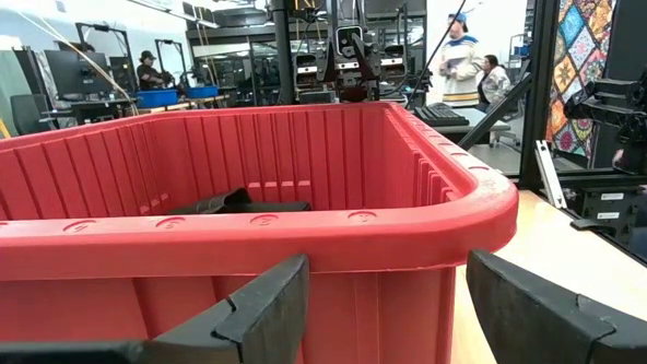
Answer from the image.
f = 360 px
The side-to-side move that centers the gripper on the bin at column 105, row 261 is 94 millimeters left.
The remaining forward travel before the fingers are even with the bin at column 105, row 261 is 7 millimeters.
